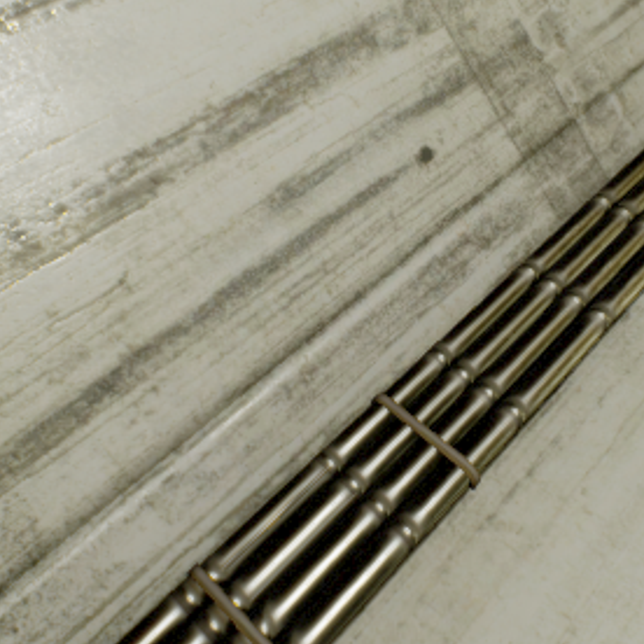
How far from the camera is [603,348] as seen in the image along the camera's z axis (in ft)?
6.49

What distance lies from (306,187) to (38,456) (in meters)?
0.85

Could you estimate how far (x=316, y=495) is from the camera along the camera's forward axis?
6.00 feet

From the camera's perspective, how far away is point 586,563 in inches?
63.4

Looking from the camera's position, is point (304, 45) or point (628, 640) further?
point (304, 45)

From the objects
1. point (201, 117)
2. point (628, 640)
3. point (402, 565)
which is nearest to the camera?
point (628, 640)

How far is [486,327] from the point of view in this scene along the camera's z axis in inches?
80.3

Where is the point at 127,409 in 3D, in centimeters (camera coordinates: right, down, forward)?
(-41, 18, 177)

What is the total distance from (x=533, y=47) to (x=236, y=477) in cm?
159

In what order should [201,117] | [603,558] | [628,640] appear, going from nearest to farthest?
[628,640], [603,558], [201,117]

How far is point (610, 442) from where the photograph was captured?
1.79 m

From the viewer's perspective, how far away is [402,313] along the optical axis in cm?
205

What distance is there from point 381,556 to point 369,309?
631 millimetres

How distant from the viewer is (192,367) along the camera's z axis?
183 cm

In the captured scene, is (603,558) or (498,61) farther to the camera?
(498,61)

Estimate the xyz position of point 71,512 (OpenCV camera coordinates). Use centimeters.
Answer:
(-50, 38, 173)

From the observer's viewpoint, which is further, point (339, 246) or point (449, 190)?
point (449, 190)

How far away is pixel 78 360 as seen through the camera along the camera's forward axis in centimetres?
174

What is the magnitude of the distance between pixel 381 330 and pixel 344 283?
164mm

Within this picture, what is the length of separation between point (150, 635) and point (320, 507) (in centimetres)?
41

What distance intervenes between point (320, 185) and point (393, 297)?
0.36 m

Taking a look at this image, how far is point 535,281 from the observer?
2119 millimetres

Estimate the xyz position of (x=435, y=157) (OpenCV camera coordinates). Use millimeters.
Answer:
(335, -483, 2120)
